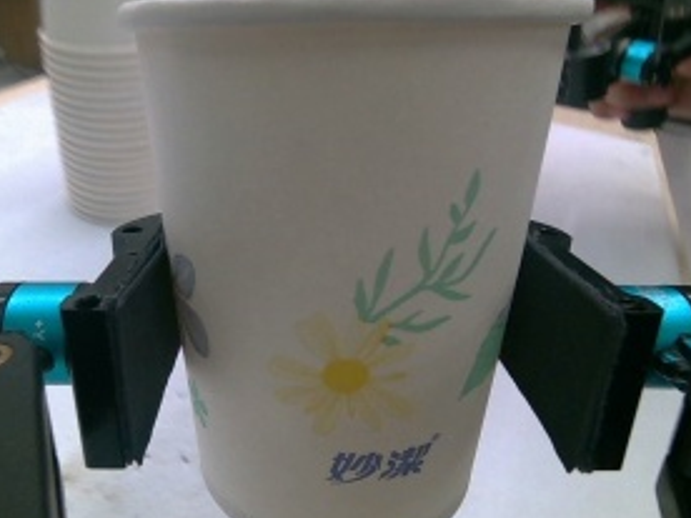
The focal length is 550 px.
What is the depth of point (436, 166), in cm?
6.0
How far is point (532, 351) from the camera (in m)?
0.084
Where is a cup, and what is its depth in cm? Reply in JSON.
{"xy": [354, 103], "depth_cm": 5.7}
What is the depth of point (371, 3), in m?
0.053
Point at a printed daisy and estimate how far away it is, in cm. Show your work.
Location: (339, 386)
Opposite edges: (274, 376), (401, 371)
Apparent size = √((401 − 274)² + (376 − 371)²) = 127 px
Actual size ≈ 1.6 cm
Depth = focal length × actual size ÷ apparent size = 550 × 1.6 ÷ 127 = 6.9 cm
